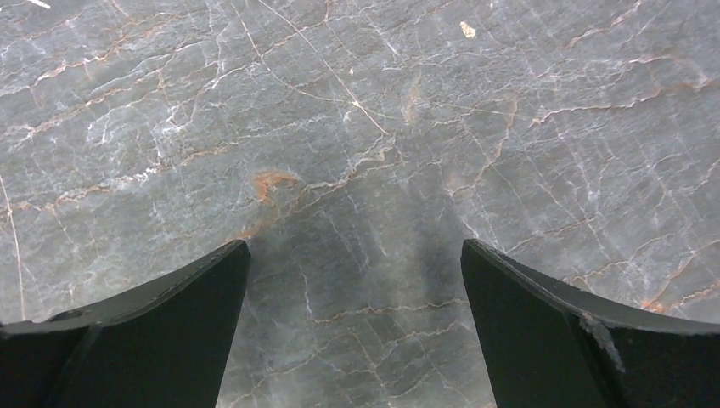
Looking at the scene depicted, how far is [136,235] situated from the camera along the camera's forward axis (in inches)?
6.04

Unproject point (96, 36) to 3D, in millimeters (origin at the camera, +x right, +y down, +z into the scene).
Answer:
(-122, -79, 169)

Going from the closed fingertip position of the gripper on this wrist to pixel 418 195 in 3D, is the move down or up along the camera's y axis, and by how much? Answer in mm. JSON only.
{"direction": "up", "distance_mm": 22}

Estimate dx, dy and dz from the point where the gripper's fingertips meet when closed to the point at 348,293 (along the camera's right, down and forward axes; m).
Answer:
(-0.003, 0.020, 0.006)

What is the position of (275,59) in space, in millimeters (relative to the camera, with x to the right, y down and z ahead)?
(-40, -70, 175)

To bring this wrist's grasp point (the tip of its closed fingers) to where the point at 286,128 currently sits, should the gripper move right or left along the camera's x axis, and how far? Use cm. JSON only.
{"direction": "left", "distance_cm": 3.2}

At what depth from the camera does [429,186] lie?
0.169m

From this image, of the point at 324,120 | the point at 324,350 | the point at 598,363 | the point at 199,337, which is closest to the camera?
the point at 598,363

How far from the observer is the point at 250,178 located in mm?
162

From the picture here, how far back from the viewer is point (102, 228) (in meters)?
0.153

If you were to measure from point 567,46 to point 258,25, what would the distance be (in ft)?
0.522

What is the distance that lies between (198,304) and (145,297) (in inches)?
0.68

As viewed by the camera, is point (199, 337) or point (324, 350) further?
point (324, 350)

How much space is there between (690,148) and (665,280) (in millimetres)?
71

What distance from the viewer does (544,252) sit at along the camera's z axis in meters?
0.167

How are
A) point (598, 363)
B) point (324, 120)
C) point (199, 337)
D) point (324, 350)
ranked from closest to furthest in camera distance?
point (598, 363), point (199, 337), point (324, 350), point (324, 120)

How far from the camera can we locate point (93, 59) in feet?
0.548

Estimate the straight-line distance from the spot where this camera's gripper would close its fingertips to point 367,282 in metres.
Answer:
0.019

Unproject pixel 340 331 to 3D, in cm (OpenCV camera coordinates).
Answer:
(-0.8, 5.3, 15.2)

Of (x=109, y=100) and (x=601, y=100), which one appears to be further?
(x=601, y=100)

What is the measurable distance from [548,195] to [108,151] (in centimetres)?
20.1

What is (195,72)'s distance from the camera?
170 mm

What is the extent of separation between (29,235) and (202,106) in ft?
0.289

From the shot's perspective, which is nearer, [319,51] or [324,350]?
[324,350]

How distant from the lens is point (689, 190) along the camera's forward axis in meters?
0.180

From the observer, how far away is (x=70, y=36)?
0.552 feet

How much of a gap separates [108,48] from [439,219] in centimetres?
17.2
